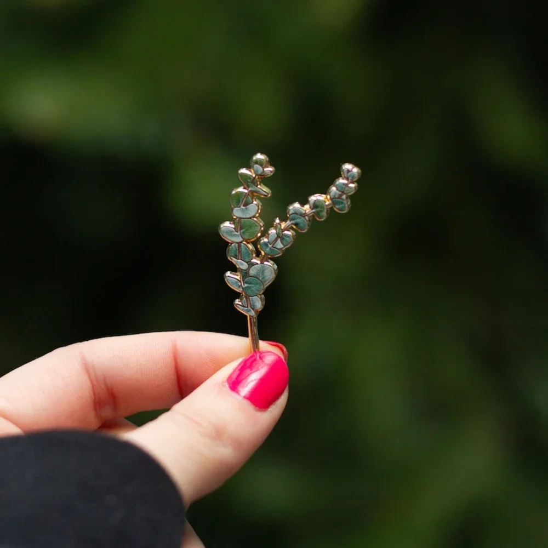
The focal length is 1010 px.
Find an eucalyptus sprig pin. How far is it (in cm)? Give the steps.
Position in the image: (274, 236)
Opposite edges: (235, 305), (343, 164)
Span in pixels = √((343 - 235)² + (305 - 164)²) = 178 px
Physical span ≈ 3.6 cm
Depth = focal length · physical span / span in pixels = 1010 · 3.6 / 178 = 20.4 cm
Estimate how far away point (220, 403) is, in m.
0.183
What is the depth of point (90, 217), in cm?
24.8
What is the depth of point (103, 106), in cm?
22.2
